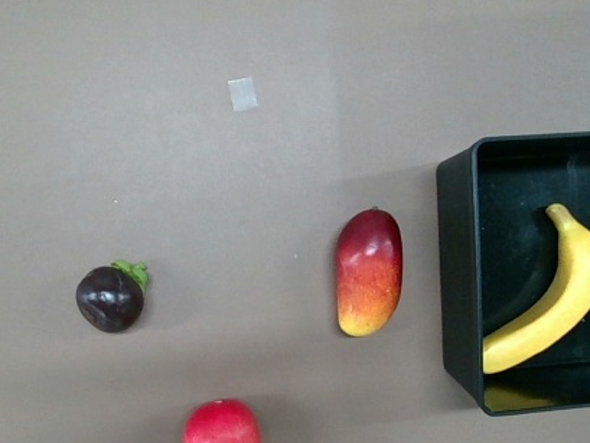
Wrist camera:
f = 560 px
Tell me the distance from the viewpoint to the point at (338,185). Measure in cm. Digits only. Answer: 56.8
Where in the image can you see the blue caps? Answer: blue caps not visible
Find a mango and give the pixel. Answer: (370,272)
